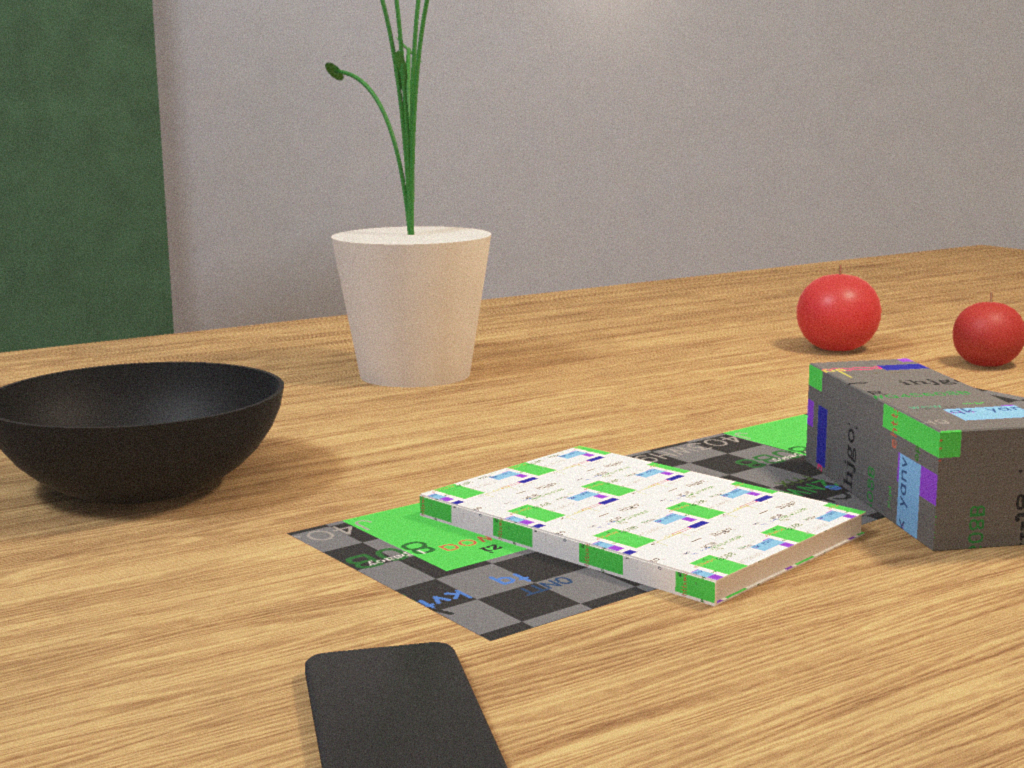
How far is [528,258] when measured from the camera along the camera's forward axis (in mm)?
3723

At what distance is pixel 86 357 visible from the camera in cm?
136.3

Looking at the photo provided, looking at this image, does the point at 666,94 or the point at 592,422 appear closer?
the point at 592,422

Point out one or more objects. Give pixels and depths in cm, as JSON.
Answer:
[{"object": "bowl", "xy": [137, 449], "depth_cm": 82.9}]

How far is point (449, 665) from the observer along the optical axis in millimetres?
619

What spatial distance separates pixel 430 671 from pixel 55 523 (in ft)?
1.136

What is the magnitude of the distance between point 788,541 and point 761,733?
0.676ft

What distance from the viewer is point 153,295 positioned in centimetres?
234.9

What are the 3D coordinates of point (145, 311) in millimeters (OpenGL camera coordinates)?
(-632, 125, -2346)

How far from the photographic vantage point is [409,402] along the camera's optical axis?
1.159 m

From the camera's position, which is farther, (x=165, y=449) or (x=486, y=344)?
(x=486, y=344)

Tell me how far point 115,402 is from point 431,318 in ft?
0.997

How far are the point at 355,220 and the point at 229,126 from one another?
1.356ft

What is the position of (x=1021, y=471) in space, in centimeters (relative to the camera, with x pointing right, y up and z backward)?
(29.2, -5.0, -78.1)

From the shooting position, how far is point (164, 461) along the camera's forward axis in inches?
33.13

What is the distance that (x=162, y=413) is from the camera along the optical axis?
39.44 inches

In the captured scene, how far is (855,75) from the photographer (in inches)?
143.12

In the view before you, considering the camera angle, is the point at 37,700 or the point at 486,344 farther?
the point at 486,344
